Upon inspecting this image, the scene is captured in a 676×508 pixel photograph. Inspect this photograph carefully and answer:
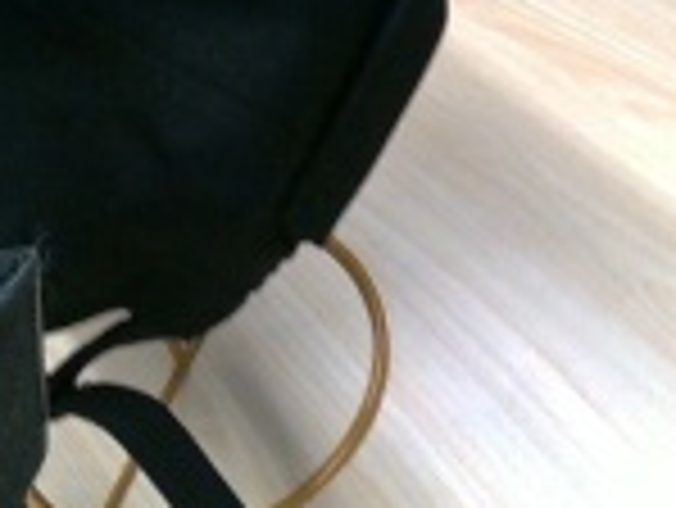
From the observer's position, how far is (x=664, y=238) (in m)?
0.391

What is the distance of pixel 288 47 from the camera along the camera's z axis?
21.2 cm

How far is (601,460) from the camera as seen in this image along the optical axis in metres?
0.340

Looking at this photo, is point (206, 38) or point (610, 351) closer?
point (206, 38)

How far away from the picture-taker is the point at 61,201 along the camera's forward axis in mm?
203

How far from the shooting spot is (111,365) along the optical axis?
0.398m

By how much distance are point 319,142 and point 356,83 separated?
1.6 centimetres

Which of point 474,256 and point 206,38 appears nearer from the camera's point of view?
point 206,38

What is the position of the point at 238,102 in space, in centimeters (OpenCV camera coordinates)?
(-2.1, -3.3, 21.0)

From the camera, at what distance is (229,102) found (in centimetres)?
20.9

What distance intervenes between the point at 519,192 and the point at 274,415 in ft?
0.459

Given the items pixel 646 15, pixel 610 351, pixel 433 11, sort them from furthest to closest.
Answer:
pixel 646 15 > pixel 610 351 > pixel 433 11

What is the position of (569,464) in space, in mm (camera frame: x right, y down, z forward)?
(78, 72, 340)

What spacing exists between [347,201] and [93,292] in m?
0.067

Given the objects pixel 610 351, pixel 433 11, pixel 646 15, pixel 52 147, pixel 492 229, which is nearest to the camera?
pixel 52 147

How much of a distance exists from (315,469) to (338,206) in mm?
139

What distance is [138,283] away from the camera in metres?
0.227

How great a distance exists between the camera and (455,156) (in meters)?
0.437

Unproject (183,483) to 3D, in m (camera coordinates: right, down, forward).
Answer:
(-0.041, 0.061, 0.264)

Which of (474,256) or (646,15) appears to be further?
(646,15)

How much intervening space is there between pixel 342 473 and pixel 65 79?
202 millimetres

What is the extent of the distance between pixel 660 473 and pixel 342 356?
0.121 m

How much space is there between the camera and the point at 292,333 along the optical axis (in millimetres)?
393
